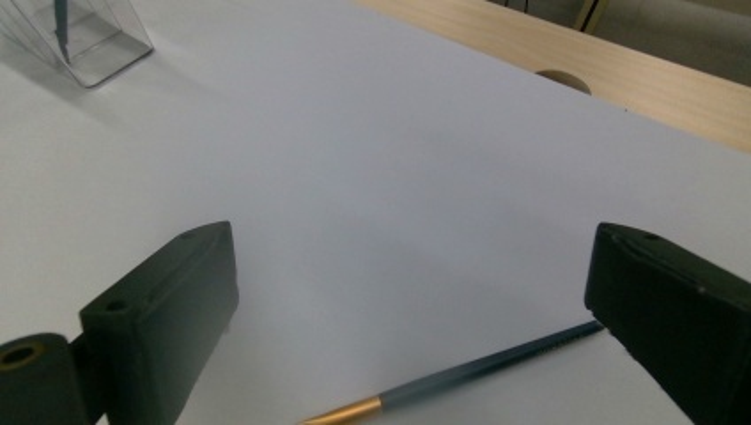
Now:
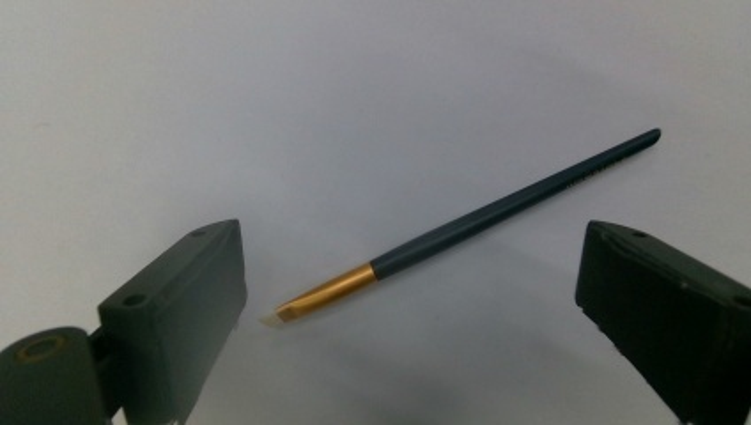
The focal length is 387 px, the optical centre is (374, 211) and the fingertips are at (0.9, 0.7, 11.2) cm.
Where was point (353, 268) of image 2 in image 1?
[363, 399]
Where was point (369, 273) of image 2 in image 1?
[376, 404]
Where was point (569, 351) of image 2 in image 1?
out of view
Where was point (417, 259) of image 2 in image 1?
[419, 397]
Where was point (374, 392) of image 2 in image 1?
out of view
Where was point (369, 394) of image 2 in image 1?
out of view
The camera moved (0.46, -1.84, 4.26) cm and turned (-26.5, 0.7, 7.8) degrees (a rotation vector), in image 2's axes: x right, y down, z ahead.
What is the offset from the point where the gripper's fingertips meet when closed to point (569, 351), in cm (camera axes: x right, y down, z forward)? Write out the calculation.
In image 1: out of view, so can't triangulate
Depth by eye ~ 12.9 cm
Right of the camera = (x - centre x) * depth / focal length = (569 - 374) * 12.9 / 387 = 6.5 cm
Down from the camera = (y - centre y) * depth / focal length = (351 - 211) * 12.9 / 387 = 4.7 cm
From the fingertips = (right, down, depth) - fingertips = (6.5, 4.7, 12.9) - (0.9, 0.7, 11.2) = (5.6, 4.0, 1.7) cm
Between the fingers? no
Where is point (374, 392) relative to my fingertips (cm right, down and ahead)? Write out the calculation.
In image 1: out of view, so can't triangulate
Depth by eye ~ 13.1 cm
Right of the camera = (x - centre x) * depth / focal length = (374 - 374) * 13.1 / 387 = 0.0 cm
Down from the camera = (y - centre y) * depth / focal length = (392 - 211) * 13.1 / 387 = 6.1 cm
From the fingertips = (right, down, depth) - fingertips = (0.0, 6.1, 13.1) - (0.9, 0.7, 11.2) = (-0.9, 5.4, 1.9) cm
Between the fingers? no
